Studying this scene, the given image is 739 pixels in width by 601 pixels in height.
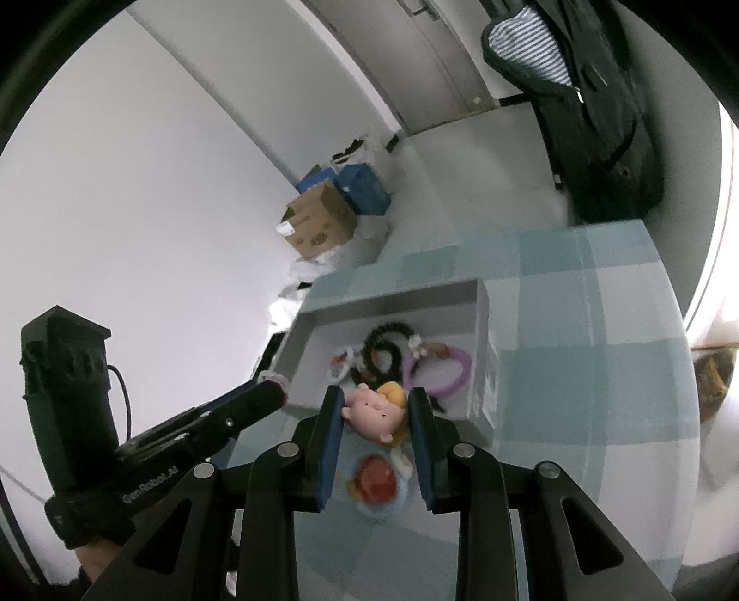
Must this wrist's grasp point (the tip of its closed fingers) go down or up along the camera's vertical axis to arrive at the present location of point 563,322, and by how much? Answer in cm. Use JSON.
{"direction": "up", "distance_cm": 3.5}

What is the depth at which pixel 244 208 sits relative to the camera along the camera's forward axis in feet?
3.436

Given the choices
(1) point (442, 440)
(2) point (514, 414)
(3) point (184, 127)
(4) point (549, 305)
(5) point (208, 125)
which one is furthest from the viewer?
(5) point (208, 125)

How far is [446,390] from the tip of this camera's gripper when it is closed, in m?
0.083

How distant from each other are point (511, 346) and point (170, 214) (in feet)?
3.701

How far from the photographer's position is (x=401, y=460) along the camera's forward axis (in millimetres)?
179

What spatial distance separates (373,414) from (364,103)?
7.977ft

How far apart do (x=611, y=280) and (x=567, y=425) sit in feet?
0.411

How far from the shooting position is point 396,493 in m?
0.176

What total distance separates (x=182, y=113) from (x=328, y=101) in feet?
3.472

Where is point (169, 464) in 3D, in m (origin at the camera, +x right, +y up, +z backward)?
(-0.085, -0.059, -0.083)

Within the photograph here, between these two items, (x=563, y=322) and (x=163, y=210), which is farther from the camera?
(x=163, y=210)

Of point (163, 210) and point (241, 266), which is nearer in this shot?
point (163, 210)

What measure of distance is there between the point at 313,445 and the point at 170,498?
0.049m

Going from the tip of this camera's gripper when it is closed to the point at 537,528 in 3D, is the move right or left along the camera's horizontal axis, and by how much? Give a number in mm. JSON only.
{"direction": "right", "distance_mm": 41}

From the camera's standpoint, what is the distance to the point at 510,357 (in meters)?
0.198

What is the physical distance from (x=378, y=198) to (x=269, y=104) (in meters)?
0.825

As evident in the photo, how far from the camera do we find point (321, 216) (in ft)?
3.453

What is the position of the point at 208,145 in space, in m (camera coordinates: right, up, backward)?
(-0.710, 0.734, -0.872)

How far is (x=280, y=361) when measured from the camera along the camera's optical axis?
0.253 meters

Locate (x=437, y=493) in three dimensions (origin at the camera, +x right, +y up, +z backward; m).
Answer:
(0.016, -0.046, -0.065)

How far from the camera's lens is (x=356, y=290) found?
36.2cm

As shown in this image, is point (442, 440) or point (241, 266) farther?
point (241, 266)

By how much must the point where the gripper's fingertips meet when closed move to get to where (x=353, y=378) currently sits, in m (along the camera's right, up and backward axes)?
(-0.024, -0.018, -0.136)

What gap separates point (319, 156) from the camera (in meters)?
1.427

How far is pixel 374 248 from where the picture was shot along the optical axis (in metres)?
1.163

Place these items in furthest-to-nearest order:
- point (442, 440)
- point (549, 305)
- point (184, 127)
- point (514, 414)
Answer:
1. point (184, 127)
2. point (549, 305)
3. point (514, 414)
4. point (442, 440)
